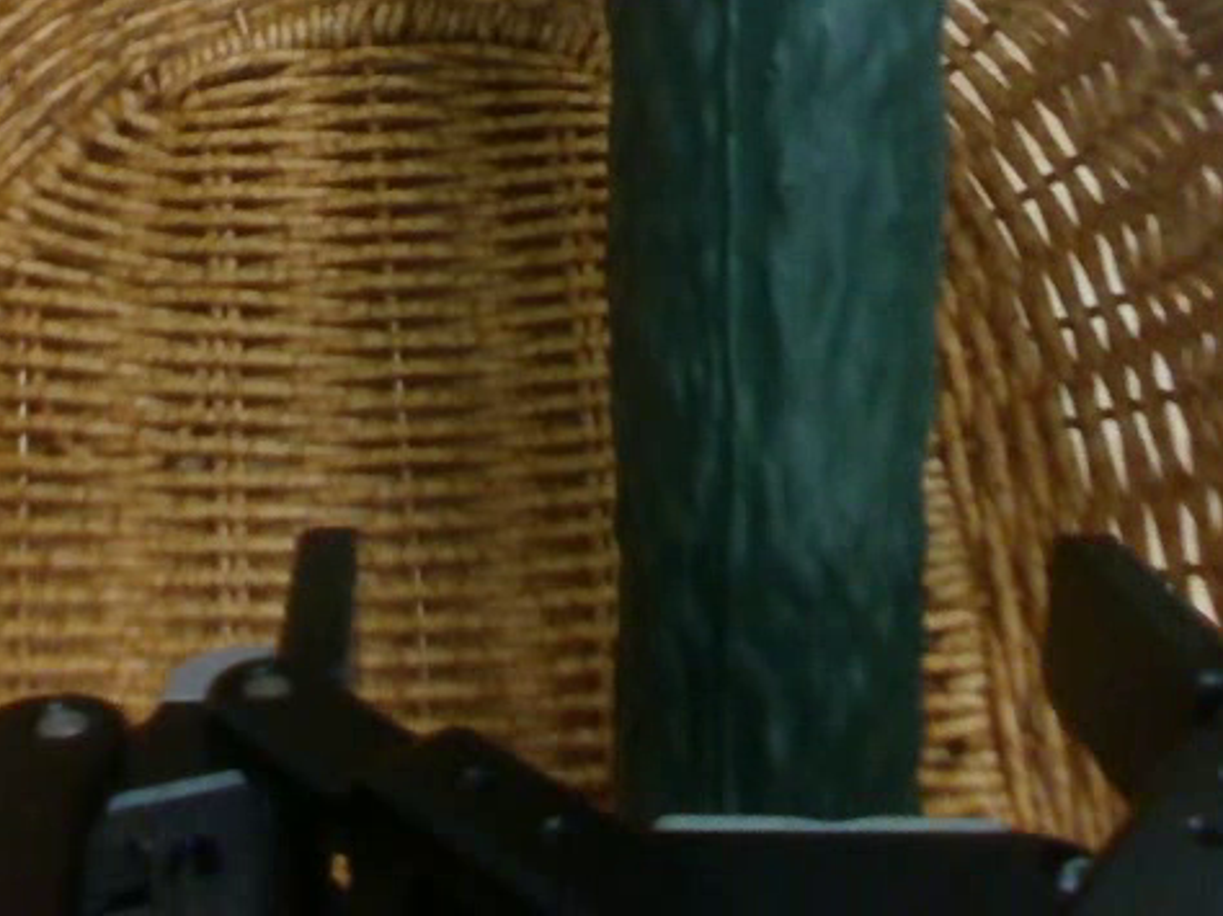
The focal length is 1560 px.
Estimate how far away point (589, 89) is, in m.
0.27
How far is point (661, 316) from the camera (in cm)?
17.9
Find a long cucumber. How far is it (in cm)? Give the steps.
Pixel: (775, 243)
Edge pixels: (612, 247), (940, 247)
Apparent size = 940 - 612 = 328 px
Actual size ≈ 3.7 cm
Depth = focal length × actual size / apparent size = 1560 × 3.7 / 328 = 17.6 cm
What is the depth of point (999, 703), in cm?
23.1
